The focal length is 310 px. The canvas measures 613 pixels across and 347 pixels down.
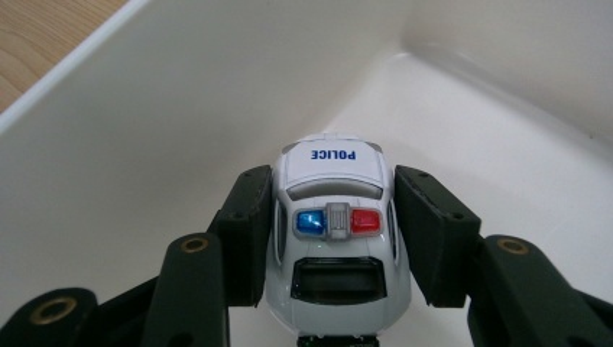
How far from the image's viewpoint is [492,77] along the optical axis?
141 mm

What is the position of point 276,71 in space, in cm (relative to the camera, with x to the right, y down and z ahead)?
(-1.0, -3.5, 10.7)

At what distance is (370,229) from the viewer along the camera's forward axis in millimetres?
84

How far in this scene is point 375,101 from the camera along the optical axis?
0.150 meters

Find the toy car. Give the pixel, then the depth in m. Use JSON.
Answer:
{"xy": [336, 239], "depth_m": 0.082}

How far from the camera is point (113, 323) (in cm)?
6.1

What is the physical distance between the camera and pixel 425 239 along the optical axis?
78 millimetres

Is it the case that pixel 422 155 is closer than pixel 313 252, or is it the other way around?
pixel 313 252

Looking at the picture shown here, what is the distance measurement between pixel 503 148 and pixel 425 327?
8.3 centimetres

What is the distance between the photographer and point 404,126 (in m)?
0.145

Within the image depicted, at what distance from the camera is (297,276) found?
8.2 cm

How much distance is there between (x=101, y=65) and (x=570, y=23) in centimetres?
14.6

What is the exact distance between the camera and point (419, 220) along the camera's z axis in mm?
81

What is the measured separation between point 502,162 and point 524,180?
0.011m

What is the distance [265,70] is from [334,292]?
0.071 meters

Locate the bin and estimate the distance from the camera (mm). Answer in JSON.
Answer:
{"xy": [109, 145], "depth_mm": 78}

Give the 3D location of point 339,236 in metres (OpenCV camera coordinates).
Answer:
(0.009, 0.016, 0.082)

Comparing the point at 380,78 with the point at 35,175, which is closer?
the point at 35,175
